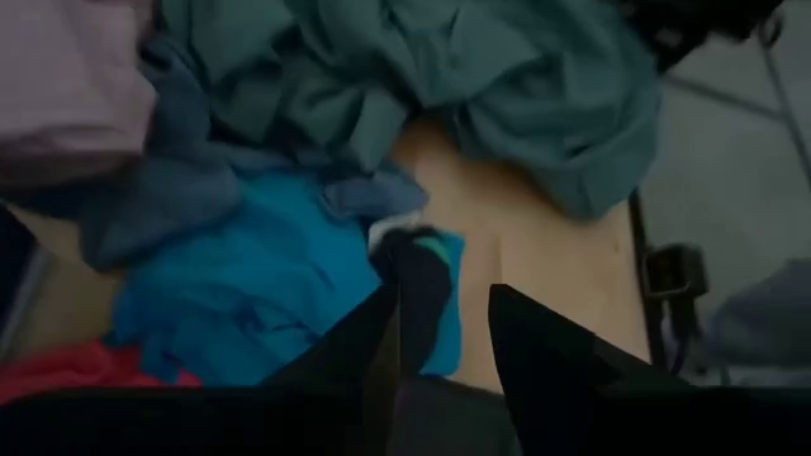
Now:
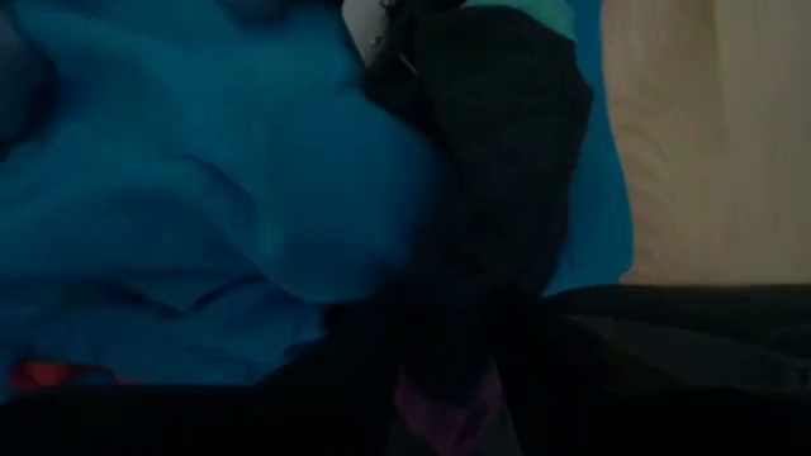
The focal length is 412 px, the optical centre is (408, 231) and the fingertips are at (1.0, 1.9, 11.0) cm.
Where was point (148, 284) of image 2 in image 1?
[263, 311]
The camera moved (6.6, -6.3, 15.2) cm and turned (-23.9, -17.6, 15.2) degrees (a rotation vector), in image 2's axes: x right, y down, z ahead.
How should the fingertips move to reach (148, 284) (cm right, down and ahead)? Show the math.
Match in image 1: (263, 311)
Lens distortion: small
Corrected for the turn = (263, 311) rotated by (23.9, 17.6, -15.2) degrees = (398, 155)
Parallax in x = 398 - 148 = 250 px
Pixels from centre = 398 - 408 = -10 px
Depth = (focal length · move right - pixels from centre · move ahead) / parallax = (412 · 6.6 - (-10) · 15.2) / 250 = (2719.2 - (-152)) / 250 = 2871.2 / 250 = 11.5 cm
Right of the camera = (x - centre x) · depth / focal length = (148 - 408) · 11.5 / 412 = -7.3 cm
Down from the camera = (y - centre y) · depth / focal length = (284 - 231) · 11.5 / 412 = 1.5 cm
From the fingertips = (right, down, depth) - fingertips = (-7.3, 1.5, 11.5) - (1.0, 1.9, 11.0) = (-8.3, -0.4, 0.5) cm
If I closed now, would that point be between the fingertips? no
